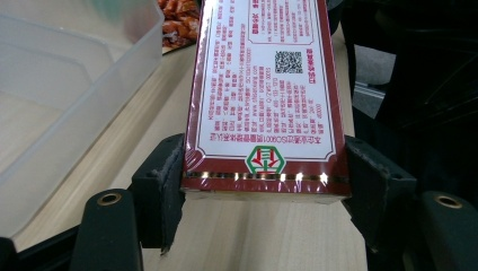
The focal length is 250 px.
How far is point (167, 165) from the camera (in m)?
0.069
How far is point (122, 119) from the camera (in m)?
0.213
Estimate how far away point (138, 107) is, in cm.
22.3
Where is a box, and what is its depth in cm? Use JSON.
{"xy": [266, 143], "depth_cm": 8.0}
